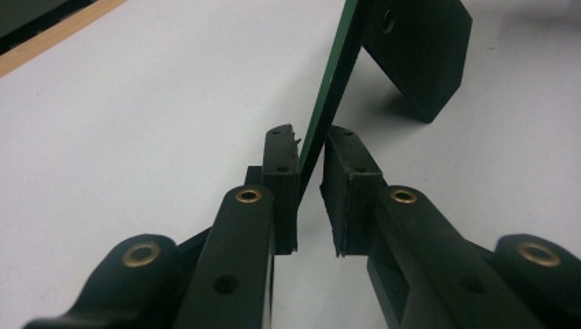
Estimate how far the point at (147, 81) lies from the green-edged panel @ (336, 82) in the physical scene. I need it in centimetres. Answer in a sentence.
As the crow flies, the green-edged panel @ (336, 82) to the point at (147, 81) is 21.3 cm.
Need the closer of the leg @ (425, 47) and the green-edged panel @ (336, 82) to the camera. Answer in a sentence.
Of the leg @ (425, 47) and the green-edged panel @ (336, 82), the camera is closer to the green-edged panel.
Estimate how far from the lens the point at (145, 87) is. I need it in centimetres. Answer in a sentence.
The point at (145, 87) lies at roughly 24.4 cm from the camera.
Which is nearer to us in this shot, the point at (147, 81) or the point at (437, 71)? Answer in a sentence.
Of the point at (147, 81) and the point at (437, 71), the shallower in depth is the point at (437, 71).
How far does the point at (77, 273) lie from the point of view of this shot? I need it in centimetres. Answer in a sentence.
In camera coordinates, the point at (77, 273) has a depth of 15.3 cm.
